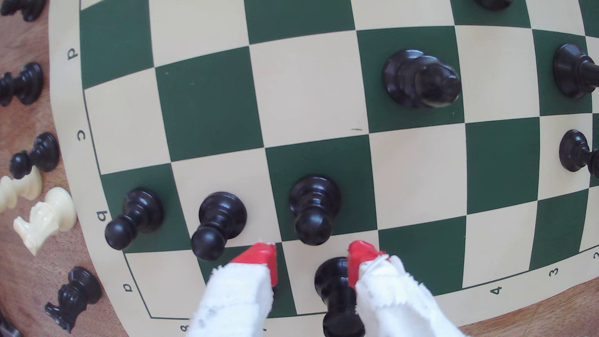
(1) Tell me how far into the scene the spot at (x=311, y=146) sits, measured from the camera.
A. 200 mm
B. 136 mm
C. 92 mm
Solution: B. 136 mm
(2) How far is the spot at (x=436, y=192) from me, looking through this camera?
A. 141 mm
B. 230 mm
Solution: A. 141 mm
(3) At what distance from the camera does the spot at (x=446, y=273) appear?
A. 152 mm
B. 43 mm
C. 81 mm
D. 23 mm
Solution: A. 152 mm
